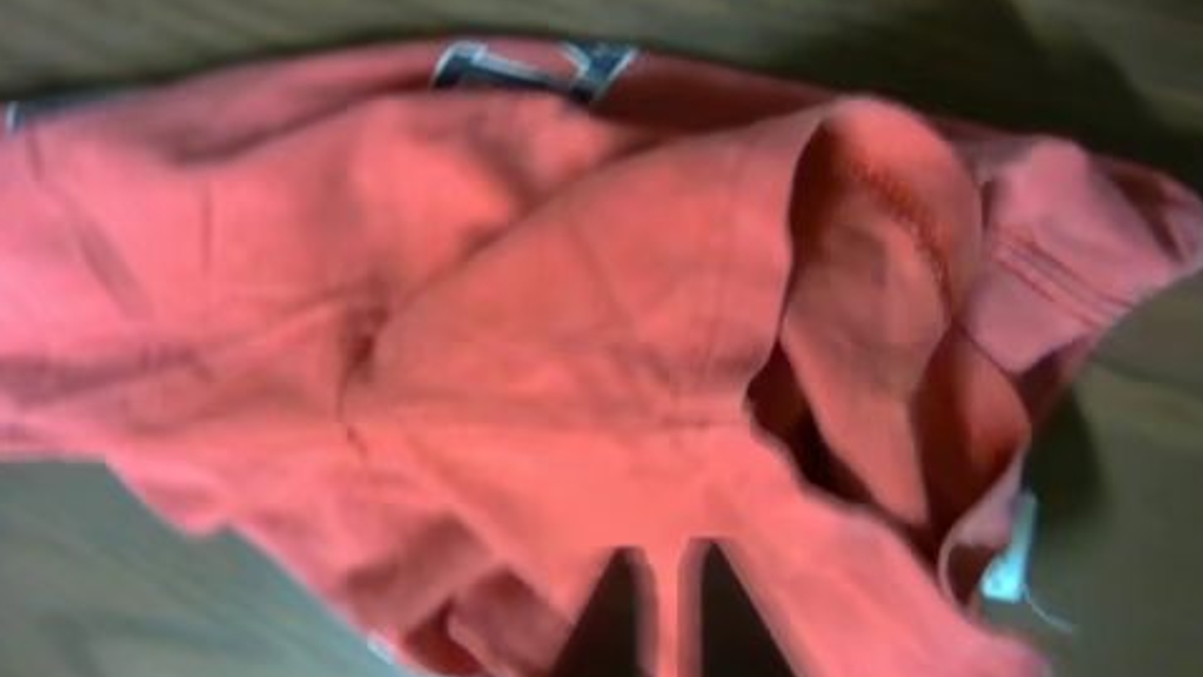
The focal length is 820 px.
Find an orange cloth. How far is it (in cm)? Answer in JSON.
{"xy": [459, 335], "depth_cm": 22.4}
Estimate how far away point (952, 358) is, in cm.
19.9
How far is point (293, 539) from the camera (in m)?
0.271
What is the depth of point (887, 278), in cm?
19.5
